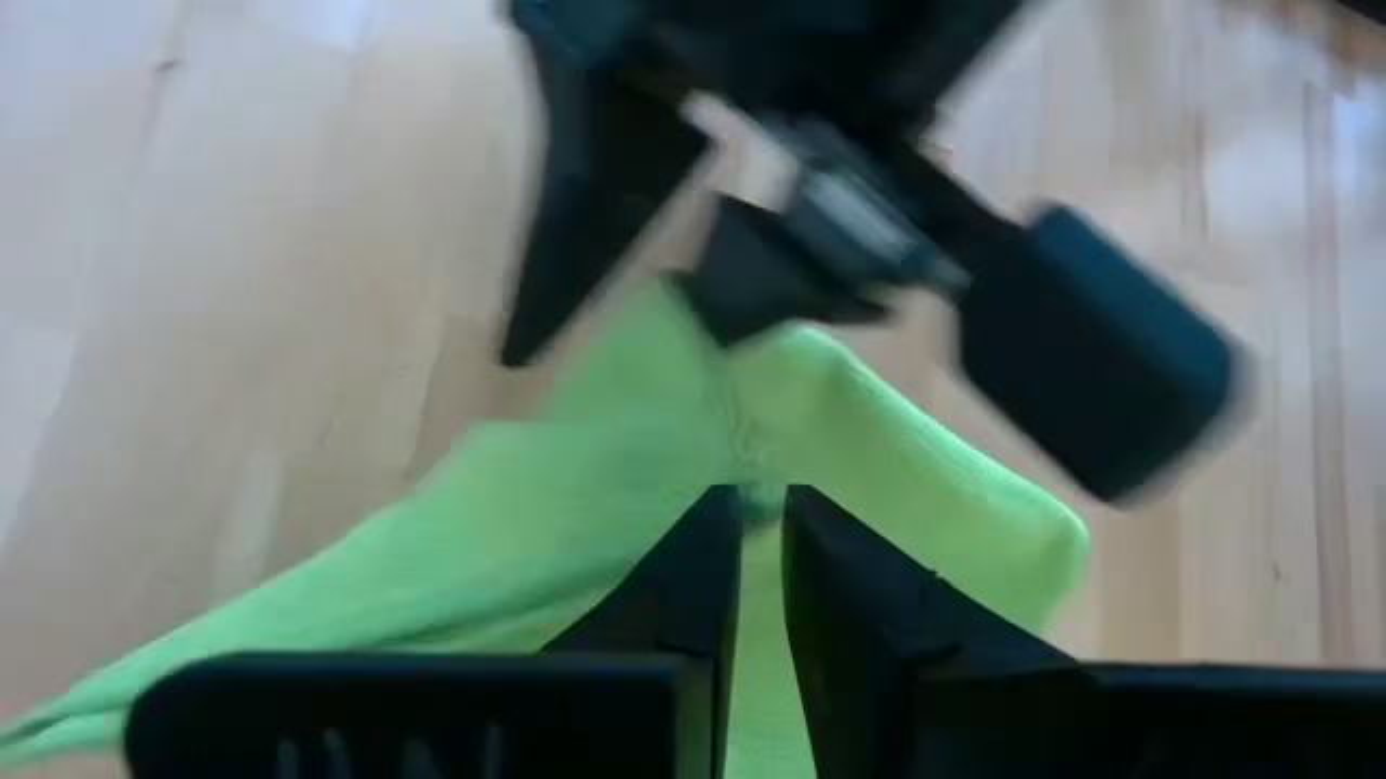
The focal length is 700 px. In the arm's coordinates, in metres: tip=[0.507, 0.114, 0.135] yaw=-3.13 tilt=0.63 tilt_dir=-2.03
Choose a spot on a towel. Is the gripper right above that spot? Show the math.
Towel: at (468, 572)
Going straight down, the gripper lands at: (610, 532)
Error right in the image ~ -0.044 m
Error up in the image ~ -0.012 m
Image right, in the arm's axes = (cos(yaw), sin(yaw)) = (cos(-3.13), sin(-3.13)) = (-1.000, -0.012)
Image up, in the arm's axes = (-sin(yaw), cos(yaw)) = (0.012, -1.000)
Move = error right * image right + error up * image up = -0.044 * (-1.000, -0.012) + (-0.012) * (0.012, -1.000) = (0.044, 0.013) m
New position = tip + move = (0.507, 0.114) + (0.044, 0.013) = (0.551, 0.127) m
Distance to move = sqrt(0.044**2 + 0.013**2) = 0.046 m
Lined up (within 0.02 m)? 0.046 >= 0.02, so no
